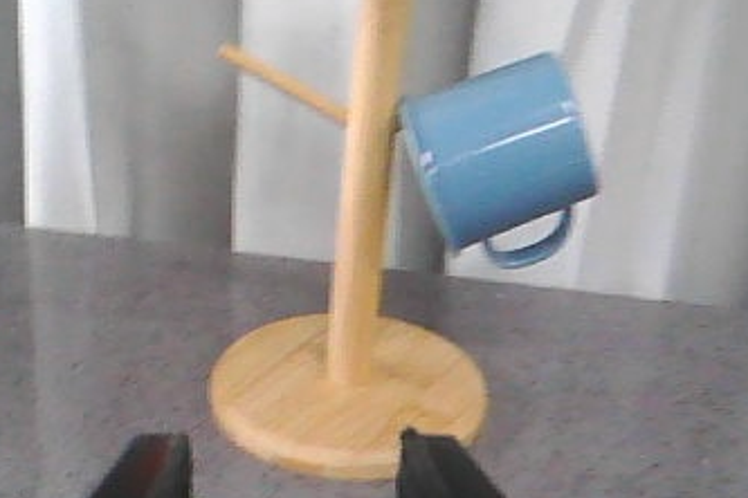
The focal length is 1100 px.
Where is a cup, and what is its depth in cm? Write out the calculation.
Position in the image: (495, 144)
Opposite edges: (426, 196), (585, 142)
Apparent span = sqrt((585 - 426)^2 + (196 - 142)^2) = 168 px
True span: about 6.8 cm
Distance = focal length * true span / apparent span = 1100 * 6.8 / 168 = 44.5 cm
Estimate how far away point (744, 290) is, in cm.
62.8
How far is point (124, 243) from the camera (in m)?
0.665
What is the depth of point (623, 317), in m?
0.607
